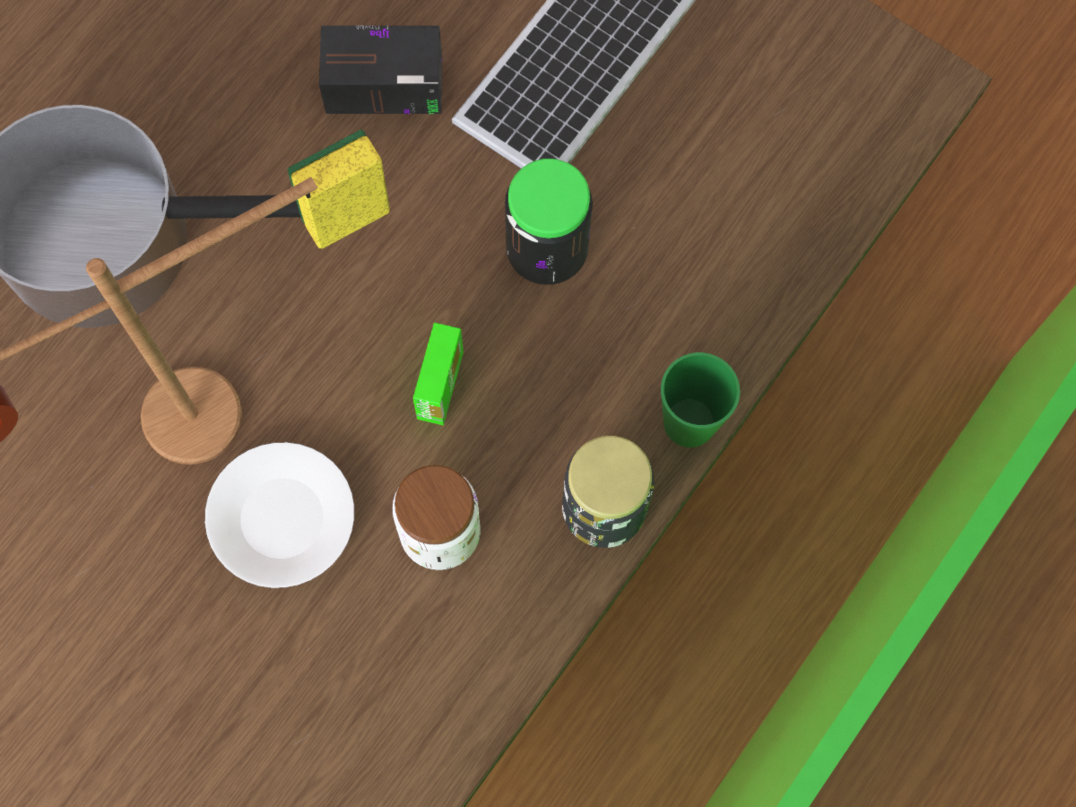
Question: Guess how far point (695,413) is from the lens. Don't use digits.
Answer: One hundred seventy-five centimetres.

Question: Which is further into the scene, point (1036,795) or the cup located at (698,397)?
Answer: Point (1036,795).

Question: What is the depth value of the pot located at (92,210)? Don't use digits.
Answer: One hundred eighty-one centimetres.

